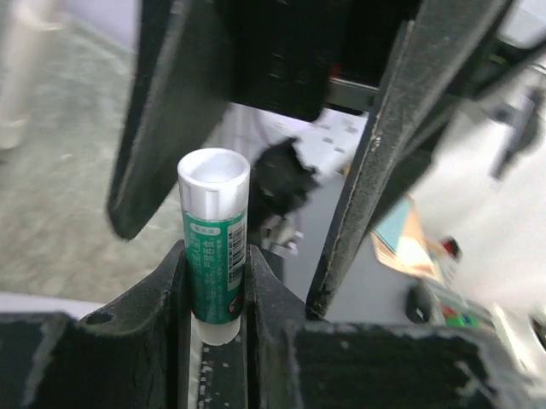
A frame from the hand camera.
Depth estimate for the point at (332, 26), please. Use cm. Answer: about 12.5 cm
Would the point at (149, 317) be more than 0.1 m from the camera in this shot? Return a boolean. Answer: false
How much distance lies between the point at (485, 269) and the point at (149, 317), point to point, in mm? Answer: about 2038 mm
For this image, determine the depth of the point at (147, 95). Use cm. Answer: about 9.2 cm
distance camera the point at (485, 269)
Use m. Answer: about 1.817 m
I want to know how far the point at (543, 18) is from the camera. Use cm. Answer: about 35.6 cm
